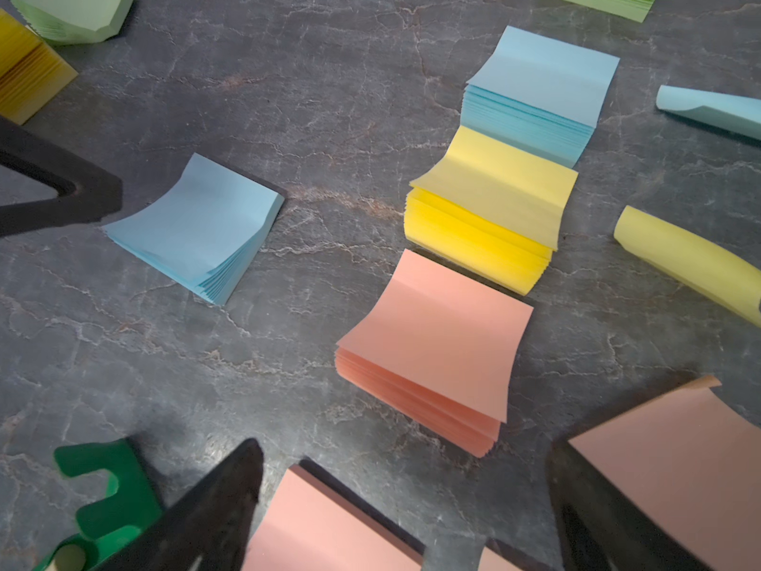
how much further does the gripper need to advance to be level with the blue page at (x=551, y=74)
Close to 17.3 cm.
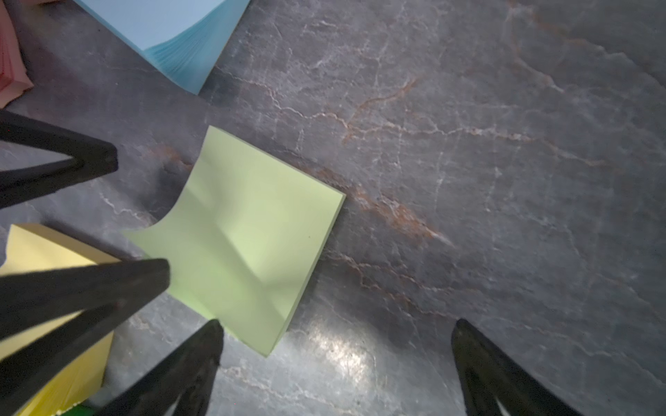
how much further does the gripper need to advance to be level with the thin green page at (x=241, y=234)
Close to 3.3 cm.
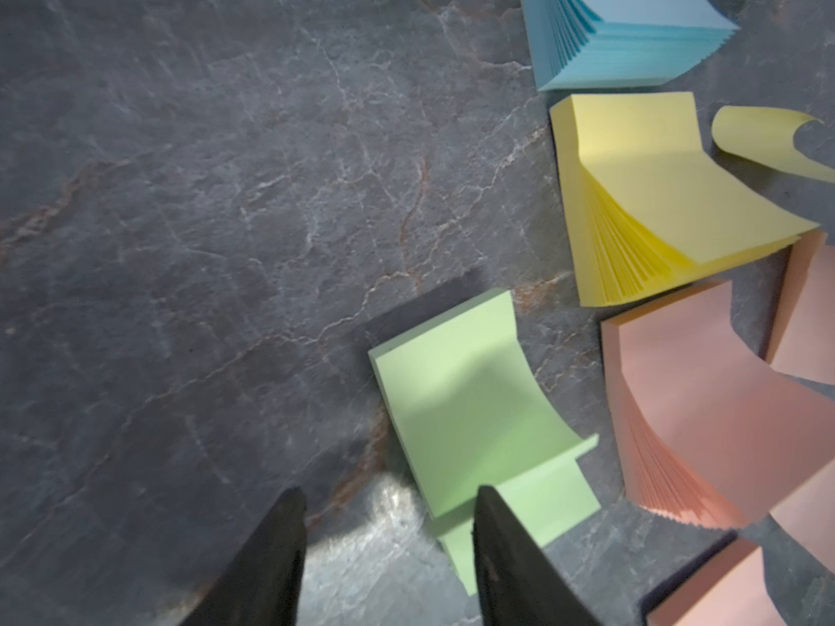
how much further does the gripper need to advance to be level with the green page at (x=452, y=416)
Close to 2.2 cm.
